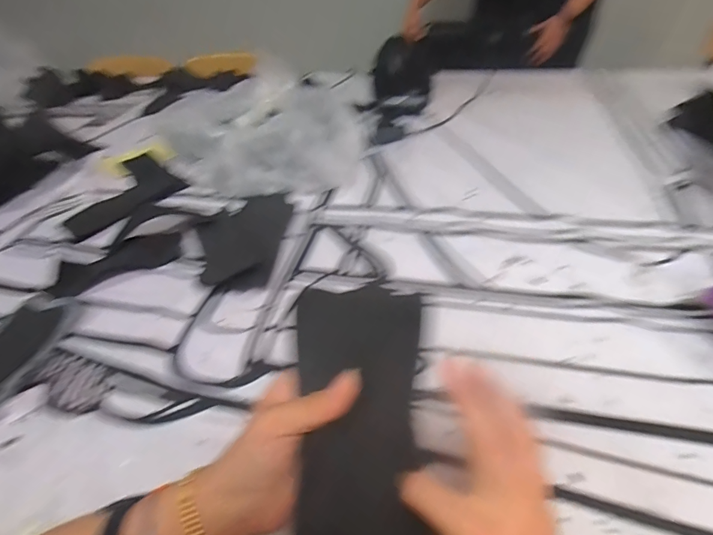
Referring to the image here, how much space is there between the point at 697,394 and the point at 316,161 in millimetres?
566

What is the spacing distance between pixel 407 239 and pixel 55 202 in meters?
0.710

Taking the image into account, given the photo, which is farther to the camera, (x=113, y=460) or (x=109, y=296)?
(x=109, y=296)

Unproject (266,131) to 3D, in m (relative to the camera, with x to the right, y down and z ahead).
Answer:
(-0.142, -0.215, 0.632)

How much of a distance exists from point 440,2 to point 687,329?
4.991 ft

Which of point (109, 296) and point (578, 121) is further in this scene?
point (578, 121)

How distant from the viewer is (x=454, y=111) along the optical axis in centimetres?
88.1

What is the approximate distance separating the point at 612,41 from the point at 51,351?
5.952 feet

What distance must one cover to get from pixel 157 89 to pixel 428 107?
866mm

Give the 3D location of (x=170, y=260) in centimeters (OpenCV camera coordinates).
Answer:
(-27.1, -1.1, 58.2)

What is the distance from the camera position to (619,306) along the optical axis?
44.5 centimetres

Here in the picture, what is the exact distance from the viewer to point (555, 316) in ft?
1.454

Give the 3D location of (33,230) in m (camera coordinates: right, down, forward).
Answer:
(-0.573, -0.065, 0.711)

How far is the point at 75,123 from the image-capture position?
1.218 metres

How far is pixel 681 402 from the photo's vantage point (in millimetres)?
362

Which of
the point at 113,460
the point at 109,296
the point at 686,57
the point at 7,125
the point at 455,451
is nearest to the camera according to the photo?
the point at 455,451

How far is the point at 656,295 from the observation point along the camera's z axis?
451mm

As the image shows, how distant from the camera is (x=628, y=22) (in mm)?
1370

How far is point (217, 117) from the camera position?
79.4 centimetres

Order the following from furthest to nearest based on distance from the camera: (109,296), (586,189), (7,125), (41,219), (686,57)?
(686,57) > (7,125) > (41,219) > (586,189) > (109,296)

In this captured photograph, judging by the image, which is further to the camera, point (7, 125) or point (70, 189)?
point (7, 125)

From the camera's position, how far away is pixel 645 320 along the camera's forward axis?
42.8 centimetres

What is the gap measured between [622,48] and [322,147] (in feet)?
4.526
